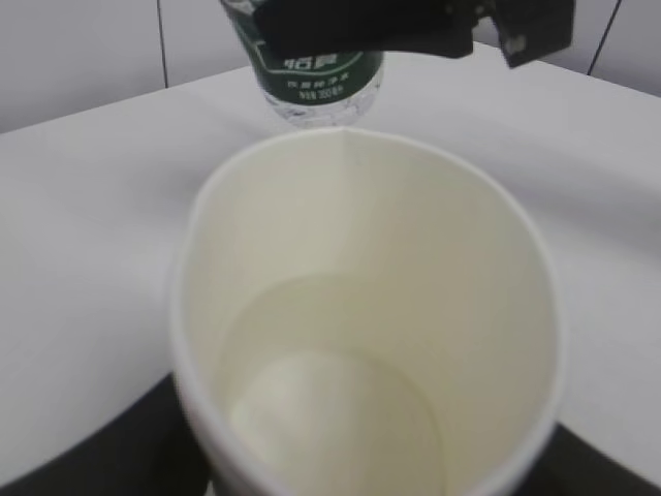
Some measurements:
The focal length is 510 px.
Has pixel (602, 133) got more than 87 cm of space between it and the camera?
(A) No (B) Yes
A
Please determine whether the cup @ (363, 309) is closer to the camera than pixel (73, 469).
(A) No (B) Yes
A
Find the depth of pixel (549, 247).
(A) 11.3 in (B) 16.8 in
A
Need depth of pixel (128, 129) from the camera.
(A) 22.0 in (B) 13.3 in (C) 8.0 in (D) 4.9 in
B
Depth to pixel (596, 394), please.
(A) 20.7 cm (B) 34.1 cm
A
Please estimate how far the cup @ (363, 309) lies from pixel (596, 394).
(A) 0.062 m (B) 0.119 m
B
